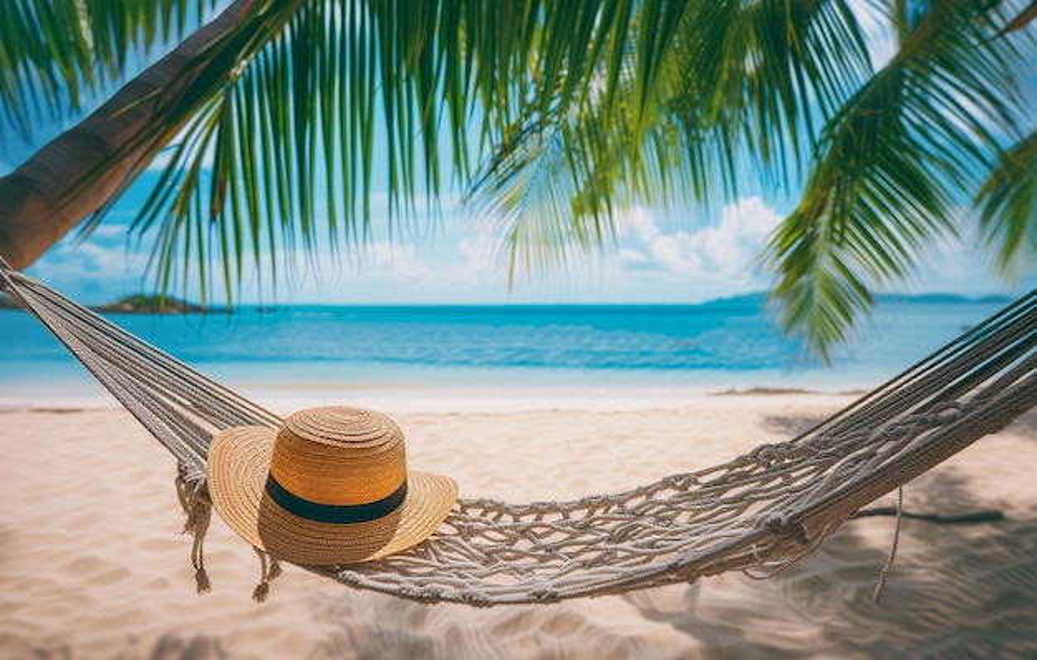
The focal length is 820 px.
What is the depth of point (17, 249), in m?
1.02
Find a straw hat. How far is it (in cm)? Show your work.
Location: (325, 486)
Edge pixels: (209, 473), (451, 503)
Size in the image = √((451 − 209)² + (503 − 473)²) = 244 px
True size ≈ 34.0 cm
Distance = focal length × true size / size in the image = 820 × 34.0 / 244 = 114.3 cm
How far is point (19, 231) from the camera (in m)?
1.01
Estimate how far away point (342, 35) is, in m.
0.99
